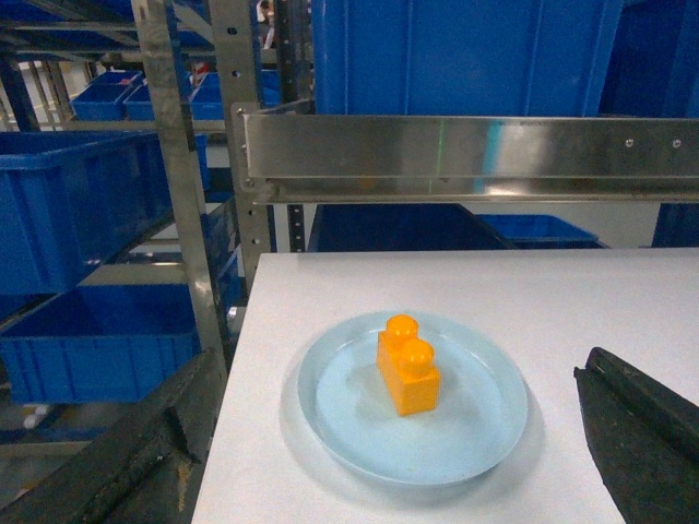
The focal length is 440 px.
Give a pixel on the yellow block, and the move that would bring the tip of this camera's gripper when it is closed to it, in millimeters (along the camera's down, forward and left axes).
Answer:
[406,366], offset (45, 228, -27)

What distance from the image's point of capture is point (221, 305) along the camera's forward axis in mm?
766

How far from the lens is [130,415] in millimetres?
77

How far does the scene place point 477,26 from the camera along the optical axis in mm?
460

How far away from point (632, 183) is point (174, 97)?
1.912 feet

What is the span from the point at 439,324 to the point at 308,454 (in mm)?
176

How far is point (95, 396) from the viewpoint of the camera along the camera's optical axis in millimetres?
999

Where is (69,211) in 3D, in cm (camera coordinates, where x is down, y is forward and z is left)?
(-8.0, 55.7, 36.5)

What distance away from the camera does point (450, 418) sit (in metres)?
0.345

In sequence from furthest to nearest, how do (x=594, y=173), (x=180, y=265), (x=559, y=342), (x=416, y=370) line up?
1. (x=180, y=265)
2. (x=594, y=173)
3. (x=559, y=342)
4. (x=416, y=370)

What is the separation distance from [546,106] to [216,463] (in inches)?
19.02

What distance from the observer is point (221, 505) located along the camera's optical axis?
0.284 m

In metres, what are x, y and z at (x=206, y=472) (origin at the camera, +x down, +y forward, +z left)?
(0.136, 0.305, 0.104)

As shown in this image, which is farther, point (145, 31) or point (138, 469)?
point (145, 31)

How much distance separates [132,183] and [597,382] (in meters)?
0.824

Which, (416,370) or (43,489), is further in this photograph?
(416,370)

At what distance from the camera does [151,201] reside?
855mm

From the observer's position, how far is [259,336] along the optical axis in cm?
43.1
